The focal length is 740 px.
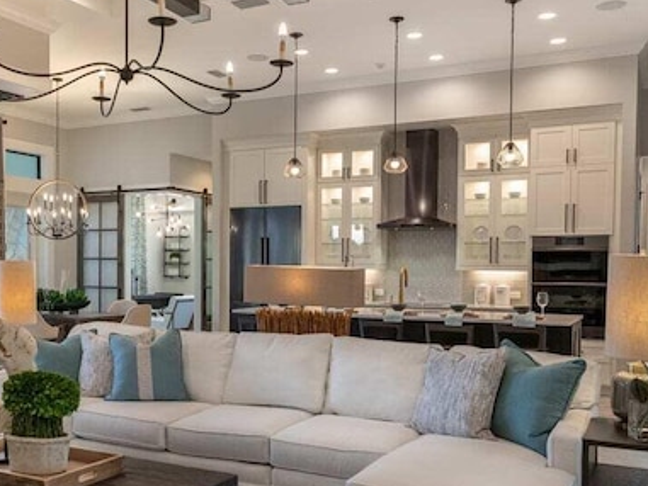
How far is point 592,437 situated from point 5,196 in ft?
27.1

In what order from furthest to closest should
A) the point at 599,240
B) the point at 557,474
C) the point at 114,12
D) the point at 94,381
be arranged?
the point at 599,240 > the point at 114,12 > the point at 94,381 > the point at 557,474

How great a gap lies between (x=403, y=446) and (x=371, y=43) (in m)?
4.63

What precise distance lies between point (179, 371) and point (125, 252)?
6.37 metres

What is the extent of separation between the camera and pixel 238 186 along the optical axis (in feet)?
29.5

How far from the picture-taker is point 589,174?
751 centimetres

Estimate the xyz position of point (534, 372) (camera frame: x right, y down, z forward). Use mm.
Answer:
(933, 584, 3370)

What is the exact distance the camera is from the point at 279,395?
4083 mm

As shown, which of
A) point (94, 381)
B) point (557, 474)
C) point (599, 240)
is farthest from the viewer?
point (599, 240)

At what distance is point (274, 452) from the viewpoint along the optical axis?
3.51 m

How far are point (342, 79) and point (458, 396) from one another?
18.0 feet

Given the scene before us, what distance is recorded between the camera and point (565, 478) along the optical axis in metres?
2.89

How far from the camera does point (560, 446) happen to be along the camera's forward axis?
118 inches

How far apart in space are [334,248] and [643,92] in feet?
12.2

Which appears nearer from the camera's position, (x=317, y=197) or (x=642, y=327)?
(x=642, y=327)

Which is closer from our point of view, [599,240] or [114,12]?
[114,12]

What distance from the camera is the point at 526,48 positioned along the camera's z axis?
7.34 metres

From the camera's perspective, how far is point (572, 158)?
298 inches

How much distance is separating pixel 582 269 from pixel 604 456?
3090 mm

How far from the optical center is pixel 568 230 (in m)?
7.55

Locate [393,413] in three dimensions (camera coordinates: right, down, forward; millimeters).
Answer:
(355, 882, 3803)

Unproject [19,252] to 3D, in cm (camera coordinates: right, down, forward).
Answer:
(-422, 12, 986)

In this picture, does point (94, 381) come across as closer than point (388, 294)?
Yes
